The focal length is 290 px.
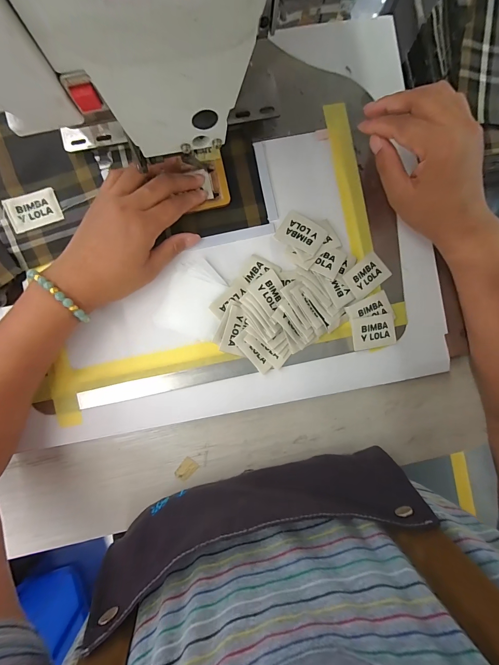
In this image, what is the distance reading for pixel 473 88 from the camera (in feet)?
0.927

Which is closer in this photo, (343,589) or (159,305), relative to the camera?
(343,589)

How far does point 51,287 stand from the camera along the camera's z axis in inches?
9.49

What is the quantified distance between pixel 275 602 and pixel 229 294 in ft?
0.812

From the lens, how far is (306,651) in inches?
5.99

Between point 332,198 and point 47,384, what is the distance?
354 mm

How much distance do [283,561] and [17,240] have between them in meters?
0.377

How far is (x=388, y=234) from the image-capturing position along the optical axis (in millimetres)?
320

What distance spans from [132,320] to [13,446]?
0.513 feet

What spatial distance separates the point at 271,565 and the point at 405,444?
21.6 centimetres

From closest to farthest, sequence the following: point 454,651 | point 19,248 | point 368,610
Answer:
point 454,651 → point 368,610 → point 19,248

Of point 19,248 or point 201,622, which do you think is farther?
point 19,248

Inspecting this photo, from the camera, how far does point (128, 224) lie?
0.255m

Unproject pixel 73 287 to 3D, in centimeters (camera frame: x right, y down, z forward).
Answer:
(-15.1, -3.8, 24.9)

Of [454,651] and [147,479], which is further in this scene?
[147,479]

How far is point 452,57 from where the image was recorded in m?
0.292

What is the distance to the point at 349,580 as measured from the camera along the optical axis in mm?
182

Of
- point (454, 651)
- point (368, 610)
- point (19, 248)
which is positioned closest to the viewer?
point (454, 651)

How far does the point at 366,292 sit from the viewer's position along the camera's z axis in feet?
1.019

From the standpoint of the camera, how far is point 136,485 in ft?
1.024

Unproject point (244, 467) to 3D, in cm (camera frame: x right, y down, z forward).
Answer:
(-0.6, 15.3, 32.1)

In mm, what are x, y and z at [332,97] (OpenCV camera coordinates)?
(90, -253, 323)

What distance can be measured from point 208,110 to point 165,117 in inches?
1.14
